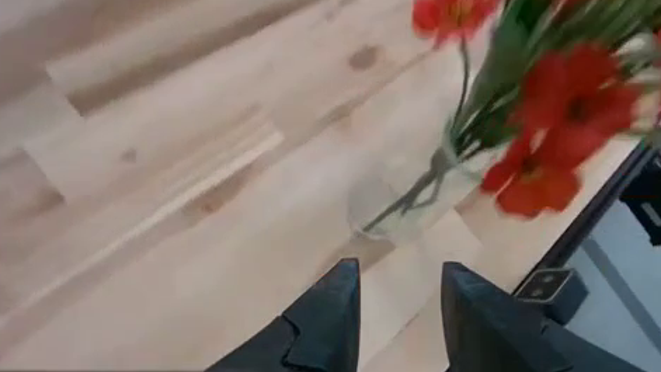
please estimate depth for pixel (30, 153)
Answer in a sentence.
Pixel (30, 153) has a depth from the camera of 31cm.

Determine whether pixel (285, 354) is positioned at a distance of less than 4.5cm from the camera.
Nope

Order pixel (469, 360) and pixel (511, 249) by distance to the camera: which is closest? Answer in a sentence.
Pixel (469, 360) and pixel (511, 249) differ in depth, and the closer of them is pixel (469, 360).

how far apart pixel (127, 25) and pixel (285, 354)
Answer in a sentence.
The vector from pixel (127, 25) to pixel (285, 354) has a length of 36cm.

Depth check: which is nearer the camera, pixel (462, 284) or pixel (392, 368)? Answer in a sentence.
Between pixel (462, 284) and pixel (392, 368), the one closer to the camera is pixel (462, 284).

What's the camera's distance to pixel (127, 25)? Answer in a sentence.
The distance from the camera to pixel (127, 25) is 36cm.

